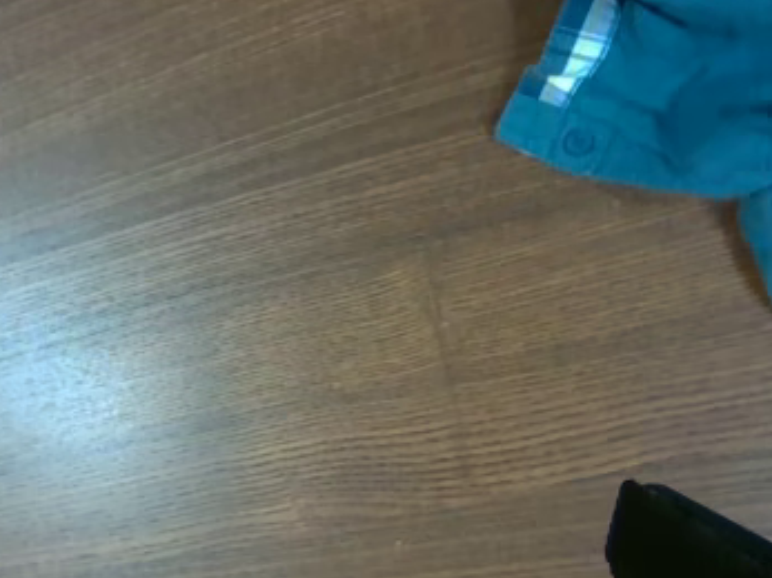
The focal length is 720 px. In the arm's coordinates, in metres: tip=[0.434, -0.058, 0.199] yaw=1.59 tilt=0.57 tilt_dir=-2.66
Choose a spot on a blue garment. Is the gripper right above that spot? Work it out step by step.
Blue garment: at (768, 76)
Where the gripper would land: (423, 374)
Offset right in the image: about 0.120 m
Offset up in the image: about 0.106 m
Image right, in the arm's axes = (cos(yaw), sin(yaw)) = (cos(1.59), sin(1.59)) = (-0.019, 1.000)
Image up, in the arm's axes = (-sin(yaw), cos(yaw)) = (-1.000, -0.019)
Move = offset right * image right + offset up * image up = 0.120 * (-0.019, 1.000) + 0.106 * (-1.000, -0.019) = (-0.108, 0.118) m
Target = tip + move = (0.434, -0.058) + (-0.108, 0.118) = (0.326, 0.060) m
Length of the move = sqrt((-0.108)^2 + 0.118^2) = 0.160 m
Lined up (within 0.02 m)? 0.160 >= 0.02, so no
